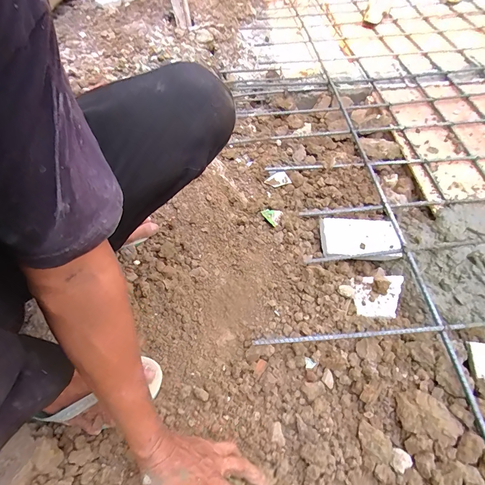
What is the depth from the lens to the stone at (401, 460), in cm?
51.3
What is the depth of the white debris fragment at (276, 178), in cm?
91.3
